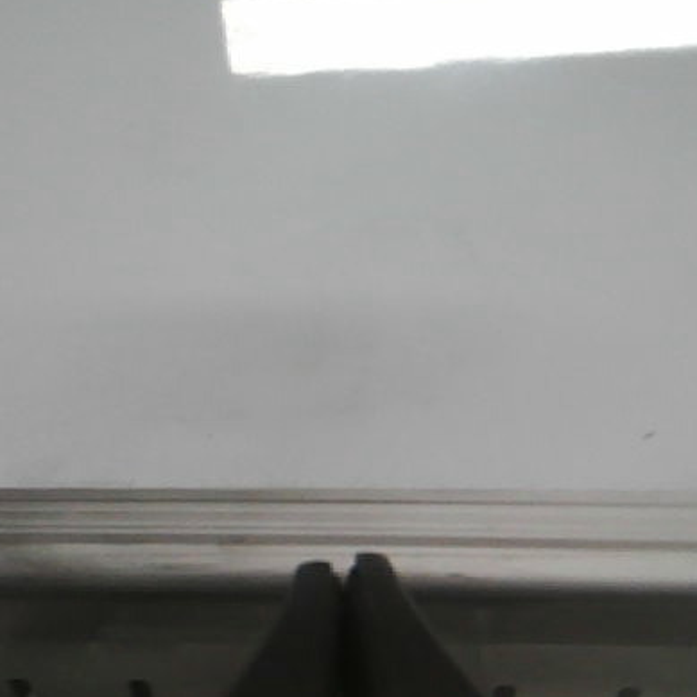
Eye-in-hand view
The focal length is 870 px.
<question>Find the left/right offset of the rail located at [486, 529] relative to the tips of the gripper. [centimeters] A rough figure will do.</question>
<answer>Right 3 cm.</answer>
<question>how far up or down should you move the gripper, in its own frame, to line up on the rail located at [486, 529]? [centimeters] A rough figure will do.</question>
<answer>Down 2 cm.</answer>
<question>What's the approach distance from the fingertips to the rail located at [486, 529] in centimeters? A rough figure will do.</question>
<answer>About 6 cm.</answer>
